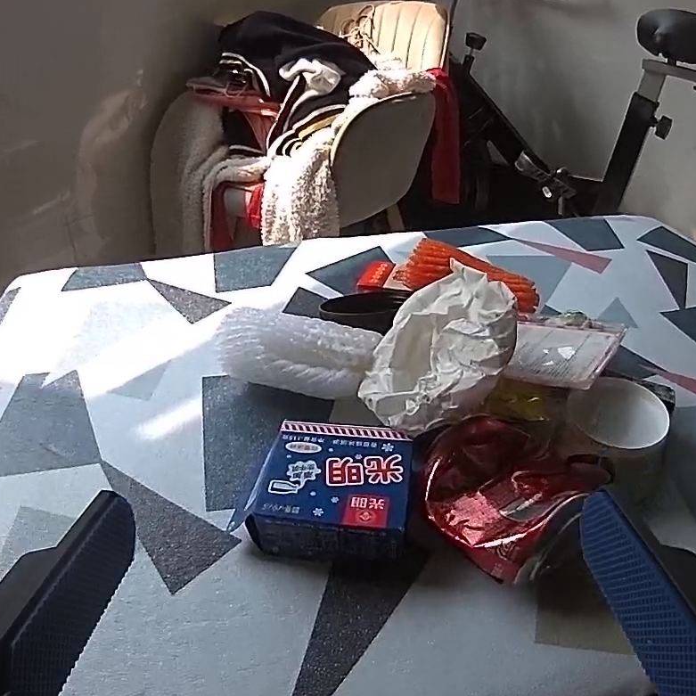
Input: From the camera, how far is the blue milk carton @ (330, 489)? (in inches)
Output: 11.5
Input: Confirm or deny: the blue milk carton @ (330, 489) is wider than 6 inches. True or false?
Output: false
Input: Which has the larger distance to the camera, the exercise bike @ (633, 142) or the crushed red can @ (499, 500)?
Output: exercise bike
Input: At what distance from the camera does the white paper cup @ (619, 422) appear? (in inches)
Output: 12.0
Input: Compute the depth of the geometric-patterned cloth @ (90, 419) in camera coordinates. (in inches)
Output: 15.8
